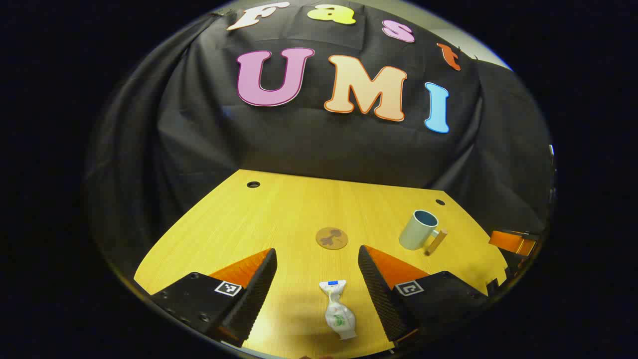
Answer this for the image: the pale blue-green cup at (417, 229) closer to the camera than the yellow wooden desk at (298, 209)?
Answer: Yes.
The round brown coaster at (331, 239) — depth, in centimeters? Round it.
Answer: 36 cm.
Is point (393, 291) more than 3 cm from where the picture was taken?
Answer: Yes.
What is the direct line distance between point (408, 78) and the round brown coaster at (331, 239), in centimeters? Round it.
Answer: 74 cm.
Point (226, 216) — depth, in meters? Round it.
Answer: 0.38 m.
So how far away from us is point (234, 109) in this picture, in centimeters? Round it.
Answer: 51 cm.
